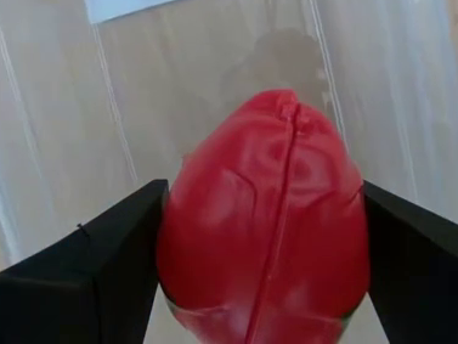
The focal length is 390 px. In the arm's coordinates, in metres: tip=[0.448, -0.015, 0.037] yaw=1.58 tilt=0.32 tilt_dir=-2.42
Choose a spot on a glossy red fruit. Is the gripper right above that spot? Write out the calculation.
Glossy red fruit: at (261, 258)
Spot straight below the gripper: (254, 193)
Error right in the image ≈ 0.006 m
Error up in the image ≈ 0.000 m
Image right, in the arm's axes = (cos(yaw), sin(yaw)) = (cos(1.58), sin(1.58)) = (-0.009, 1.000)
Image up, in the arm's axes = (-sin(yaw), cos(yaw)) = (-1.000, -0.009)
Move = error right × image right + error up × image up = 0.006 × (-0.009, 1.000) + 0.000 × (-1.000, -0.009) = (0.000, 0.006) m
Goal = tip + move = (0.448, -0.015) + (0.000, 0.006) = (0.448, -0.009) m
Length of the move = √(0.000² + 0.006²) = 0.006 m
Lined up (within 0.02 m)? 0.006 < 0.02, so yes
